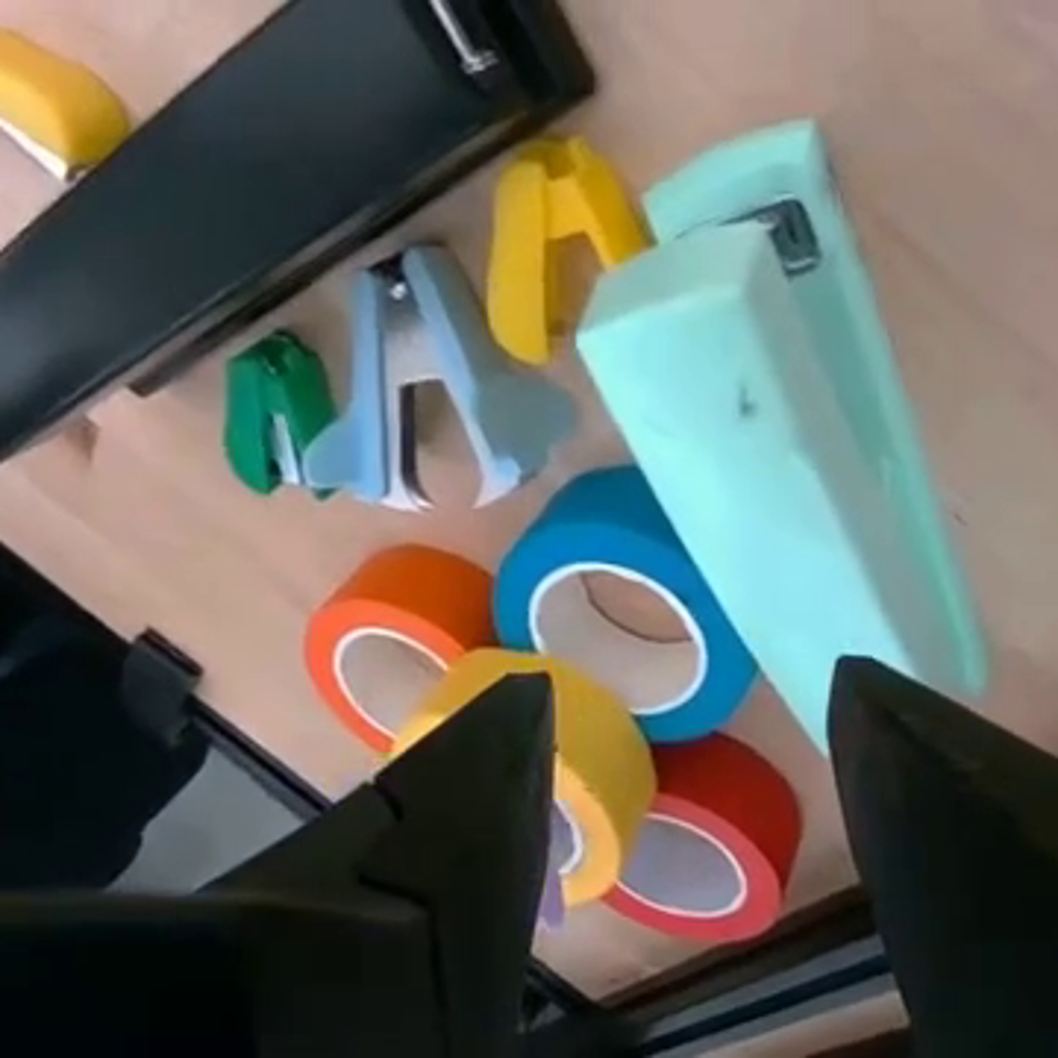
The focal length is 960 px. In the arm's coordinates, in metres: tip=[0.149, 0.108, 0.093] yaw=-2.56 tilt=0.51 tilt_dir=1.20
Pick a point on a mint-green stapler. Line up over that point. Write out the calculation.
Mint-green stapler: at (786, 398)
Where the gripper would land: (796, 490)
Offset right in the picture ~ -0.003 m
Offset up in the picture ~ 0.015 m
Picture right, in the arm's axes = (cos(yaw), sin(yaw)) = (cos(-2.56), sin(-2.56)) = (-0.836, -0.549)
Picture up, in the arm's axes = (-sin(yaw), cos(yaw)) = (0.549, -0.836)
Move = offset right * picture right + offset up * picture up = -0.003 * (-0.836, -0.549) + 0.015 * (0.549, -0.836) = (0.011, -0.011) m
New position = tip + move = (0.149, 0.108) + (0.011, -0.011) = (0.160, 0.097) m
Length of the move = sqrt(0.011**2 + (-0.011)**2) = 0.016 m
Already lined up (within 0.02 m)? 0.016 < 0.02, so yes
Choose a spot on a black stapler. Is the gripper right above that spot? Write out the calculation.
Black stapler: at (242, 204)
Where the gripper would land: (796, 490)
Offset right in the picture ~ -0.098 m
Offset up in the picture ~ 0.030 m
Picture right, in the arm's axes = (cos(yaw), sin(yaw)) = (cos(-2.56), sin(-2.56)) = (-0.836, -0.549)
Picture up, in the arm's axes = (-sin(yaw), cos(yaw)) = (0.549, -0.836)
Move = offset right * picture right + offset up * picture up = -0.098 * (-0.836, -0.549) + 0.030 * (0.549, -0.836) = (0.098, 0.029) m
New position = tip + move = (0.149, 0.108) + (0.098, 0.029) = (0.247, 0.137) m
Length of the move = sqrt(0.098**2 + 0.029**2) = 0.102 m
Lined up (within 0.02 m)? 0.102 >= 0.02, so no
